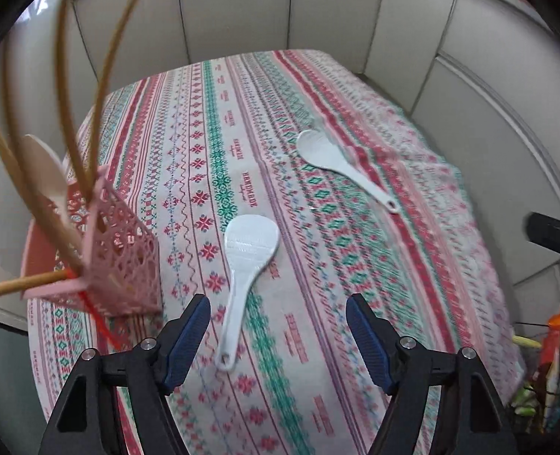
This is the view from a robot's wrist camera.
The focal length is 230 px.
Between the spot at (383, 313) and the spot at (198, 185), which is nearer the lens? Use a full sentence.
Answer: Out of the spot at (198, 185) and the spot at (383, 313), closest to the camera is the spot at (383, 313).
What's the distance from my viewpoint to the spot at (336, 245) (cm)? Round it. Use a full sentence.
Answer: The spot at (336, 245) has a depth from the camera of 20 centimeters.
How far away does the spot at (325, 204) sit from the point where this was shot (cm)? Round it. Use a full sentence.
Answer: Relative to the camera, the spot at (325, 204) sits at a depth of 22 centimeters.
